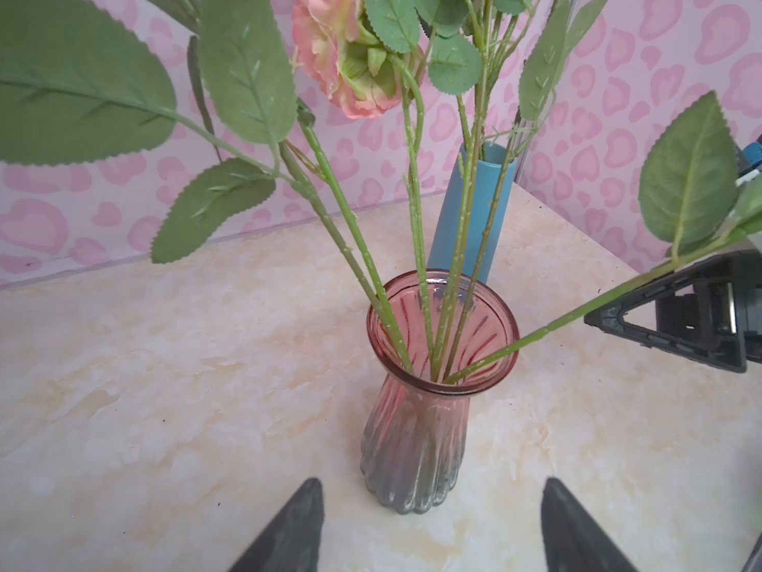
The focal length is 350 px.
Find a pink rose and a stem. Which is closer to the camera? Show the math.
Pink rose: at (341, 54), depth: about 18.2 cm
Stem: at (389, 320), depth: about 21.7 cm
Depths: 18.2 < 21.7
Answer: pink rose
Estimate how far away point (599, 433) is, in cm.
43.1
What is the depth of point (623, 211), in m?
0.74
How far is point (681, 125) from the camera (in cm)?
10.6
